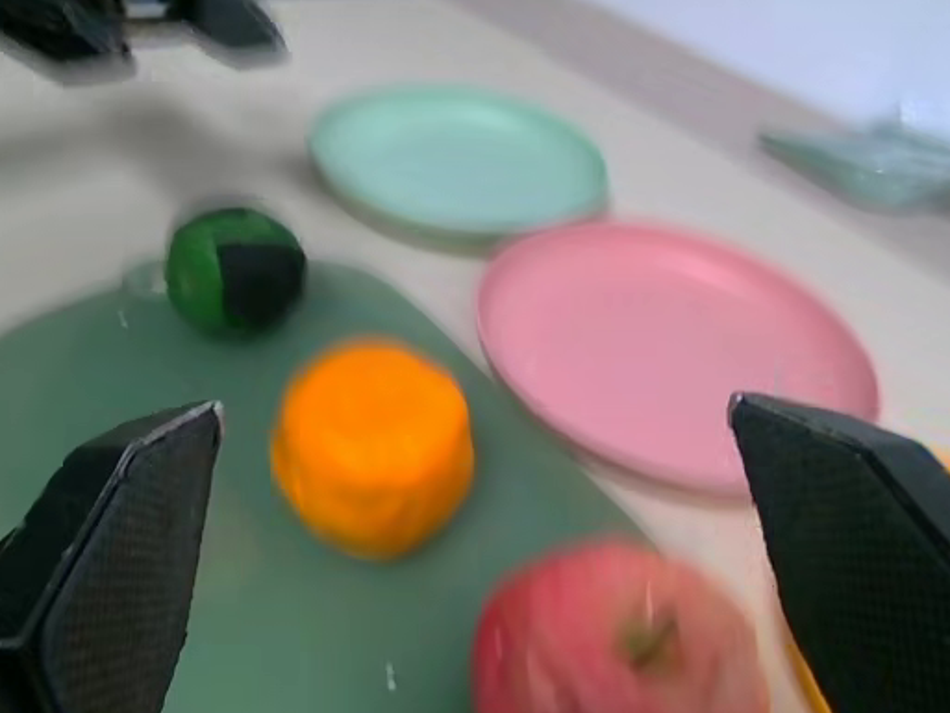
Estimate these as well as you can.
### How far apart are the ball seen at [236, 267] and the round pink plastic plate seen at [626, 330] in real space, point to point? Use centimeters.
I'd say 19.8 centimeters.

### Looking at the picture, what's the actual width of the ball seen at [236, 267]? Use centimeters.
About 6.0 centimeters, judging by the image.

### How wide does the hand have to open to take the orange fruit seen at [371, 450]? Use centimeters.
I'd say 6.6 centimeters.

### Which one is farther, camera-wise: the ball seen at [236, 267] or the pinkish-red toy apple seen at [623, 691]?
The farther one is the ball.

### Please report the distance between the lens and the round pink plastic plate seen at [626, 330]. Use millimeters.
Maybe 377 millimeters.

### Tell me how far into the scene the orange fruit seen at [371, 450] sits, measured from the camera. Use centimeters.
22.8 centimeters from the camera.

